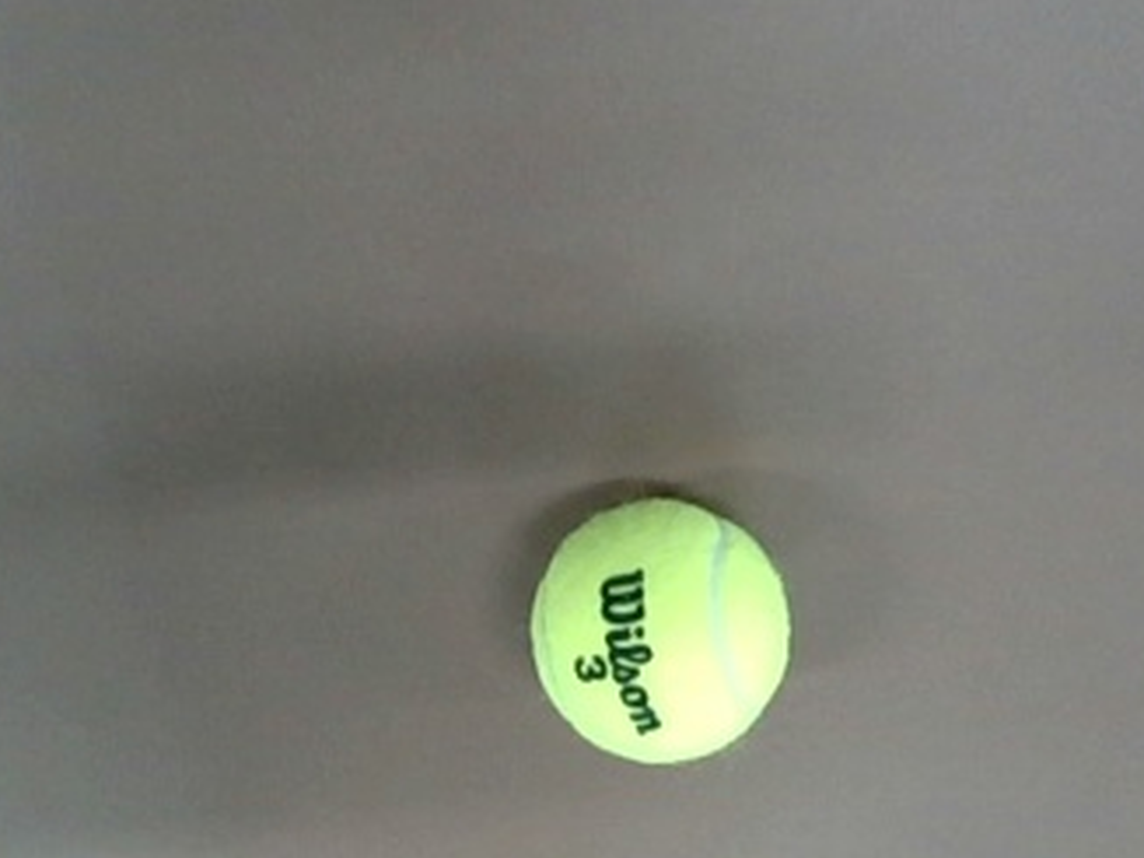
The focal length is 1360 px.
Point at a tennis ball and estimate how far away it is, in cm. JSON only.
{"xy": [659, 621], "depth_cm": 32.6}
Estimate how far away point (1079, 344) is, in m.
0.357
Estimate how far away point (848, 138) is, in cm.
33.4
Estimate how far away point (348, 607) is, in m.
0.391
